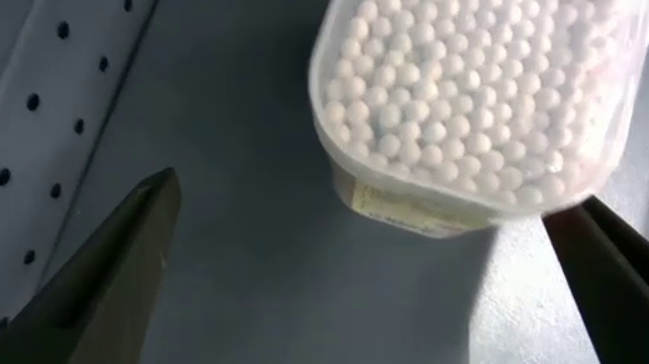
Prompt: Range to the point at x=19, y=166, in millimeters? Reply in plain English.
Response: The point at x=19, y=166 sits 138 millimetres from the camera.

Prompt: What's the distance to the point at x=432, y=346 from the camera position, in millimeters? Reply in plain English.
Response: From where the picture was taken, the point at x=432, y=346 is about 153 millimetres away.

Prompt: Compute the norm of the vector from the point at x=553, y=63 to the point at x=420, y=330. Answer in millimeters. Reply in plain English.
Response: The point at x=420, y=330 lies at a distance from the point at x=553, y=63 of about 97 millimetres.

Prompt: the camera and the point at x=125, y=167 less than 290 millimetres apart?
Response: yes

Prompt: the depth at the point at x=553, y=63, in millimeters? Reply in plain English.
Response: From the viewpoint of this photo, the point at x=553, y=63 is 94 millimetres away.

